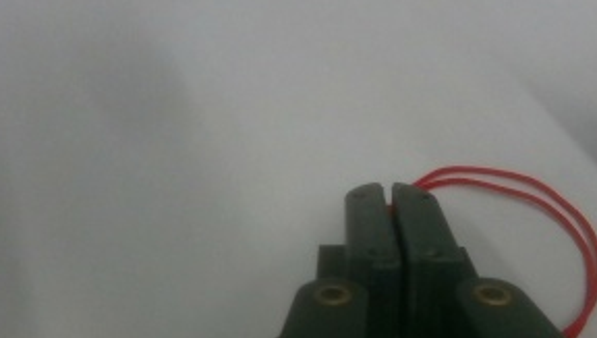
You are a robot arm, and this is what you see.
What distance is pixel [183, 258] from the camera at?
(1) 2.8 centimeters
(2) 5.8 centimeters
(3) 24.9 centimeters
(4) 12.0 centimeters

4

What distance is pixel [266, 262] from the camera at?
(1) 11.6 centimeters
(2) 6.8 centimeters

1

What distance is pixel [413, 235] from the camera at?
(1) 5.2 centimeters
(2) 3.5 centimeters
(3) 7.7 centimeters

3

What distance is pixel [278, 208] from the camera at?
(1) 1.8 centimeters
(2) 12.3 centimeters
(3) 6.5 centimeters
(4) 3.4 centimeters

2

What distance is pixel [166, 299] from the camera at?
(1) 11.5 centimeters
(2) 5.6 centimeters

1

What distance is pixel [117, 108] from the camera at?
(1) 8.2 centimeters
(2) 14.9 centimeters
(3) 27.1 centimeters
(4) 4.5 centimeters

2

